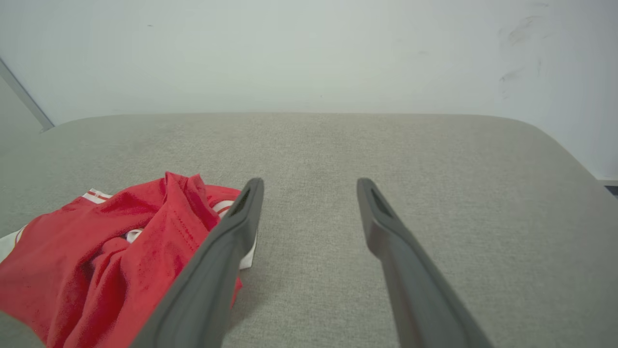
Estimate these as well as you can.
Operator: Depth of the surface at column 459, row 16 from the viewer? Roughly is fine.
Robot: 0.46 metres
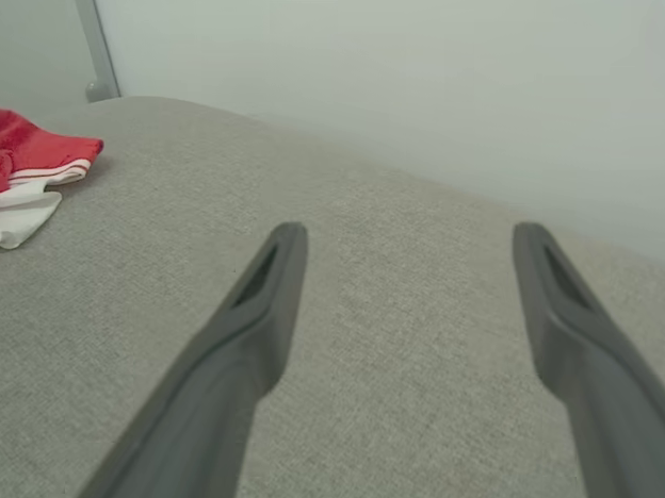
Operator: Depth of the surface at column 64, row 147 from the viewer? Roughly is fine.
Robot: 0.43 metres
